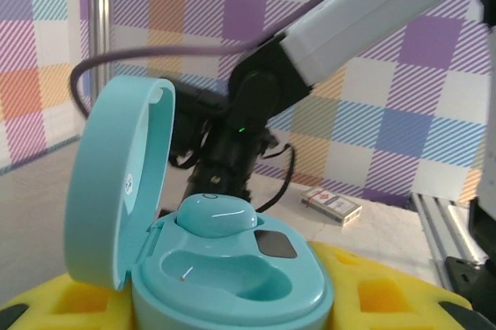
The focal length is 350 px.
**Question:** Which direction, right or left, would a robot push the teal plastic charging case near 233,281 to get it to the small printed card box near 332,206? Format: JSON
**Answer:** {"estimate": "right"}

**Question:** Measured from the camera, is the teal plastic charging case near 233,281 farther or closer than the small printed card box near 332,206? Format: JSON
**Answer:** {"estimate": "closer"}

